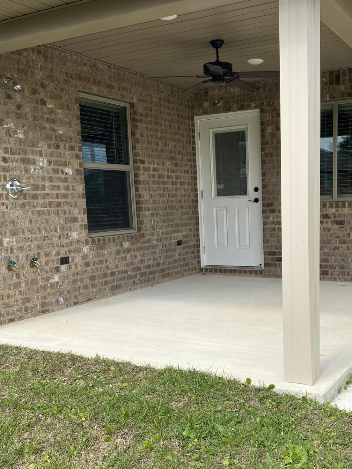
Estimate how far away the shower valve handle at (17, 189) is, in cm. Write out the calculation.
Edges: (9, 197), (25, 185)
Physical size ≈ 17.8 cm
Size in pixels = √((25 - 9)² + (197 - 185)²) = 20 px
Focal length ≈ 520 px
Distance = focal length × physical size / size in pixels = 520 × 17.8 / 20 = 462.8 cm
